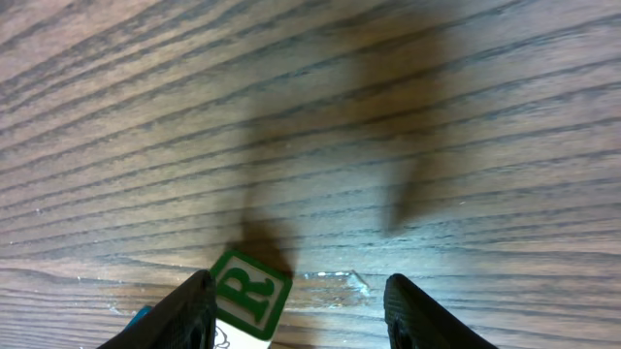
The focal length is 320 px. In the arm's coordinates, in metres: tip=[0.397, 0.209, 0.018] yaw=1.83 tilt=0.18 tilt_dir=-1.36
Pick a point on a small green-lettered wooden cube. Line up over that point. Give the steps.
Small green-lettered wooden cube: pixel (253, 286)
Where the gripper would land: (318, 243)
Offset right in the picture ≈ -0.021 m
Offset up in the picture ≈ -0.014 m
Picture right, in the arm's axes = (cos(yaw), sin(yaw)) = (cos(1.83), sin(1.83)) = (-0.256, 0.967)
Picture up, in the arm's axes = (-sin(yaw), cos(yaw)) = (-0.967, -0.256)
Move = offset right · picture right + offset up · picture up = -0.021 · (-0.256, 0.967) + (-0.014) · (-0.967, -0.256) = (0.019, -0.017) m
Target = tip + move = (0.397, 0.209) + (0.019, -0.017) = (0.416, 0.192) m
Distance to move = √(0.019² + (-0.017)²) = 0.025 m
Already lined up (within 0.02 m)? 0.025 ≥ 0.02, so no
